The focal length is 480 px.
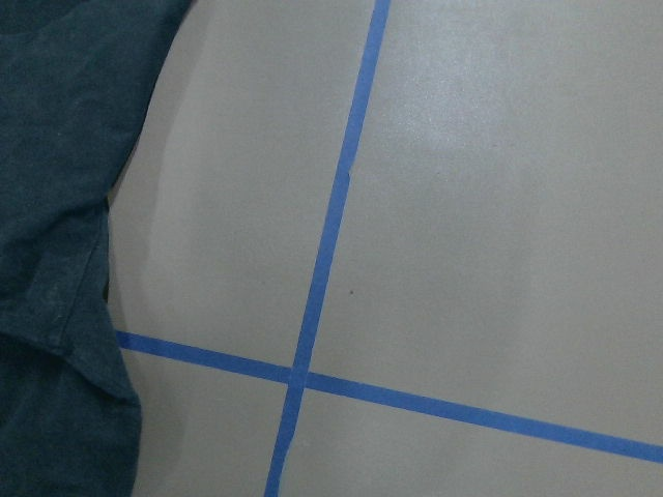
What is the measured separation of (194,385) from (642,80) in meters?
0.35

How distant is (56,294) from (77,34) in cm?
17.2

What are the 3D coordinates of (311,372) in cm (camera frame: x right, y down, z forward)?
(-1.3, 7.6, 29.1)

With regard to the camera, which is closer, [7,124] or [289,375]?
[289,375]

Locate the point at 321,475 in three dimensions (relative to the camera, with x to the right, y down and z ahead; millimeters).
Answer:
(-7, 136, 285)

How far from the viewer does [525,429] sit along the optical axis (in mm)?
287

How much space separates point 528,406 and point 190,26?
0.32 meters

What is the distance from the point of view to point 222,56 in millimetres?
315

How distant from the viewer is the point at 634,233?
300mm

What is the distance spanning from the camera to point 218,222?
0.992 ft

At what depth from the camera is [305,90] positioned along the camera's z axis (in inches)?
12.24

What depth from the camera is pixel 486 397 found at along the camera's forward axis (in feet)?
0.95

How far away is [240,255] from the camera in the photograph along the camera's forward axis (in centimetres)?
30.0

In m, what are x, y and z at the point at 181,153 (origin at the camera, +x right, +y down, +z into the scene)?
(-0.097, -0.060, 0.308)

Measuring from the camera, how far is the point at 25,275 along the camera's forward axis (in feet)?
0.92

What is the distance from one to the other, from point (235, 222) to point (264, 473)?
0.502ft

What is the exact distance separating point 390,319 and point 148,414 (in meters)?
0.16

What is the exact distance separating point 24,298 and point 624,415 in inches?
14.22

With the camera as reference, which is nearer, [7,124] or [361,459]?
[361,459]

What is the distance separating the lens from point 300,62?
0.31 metres
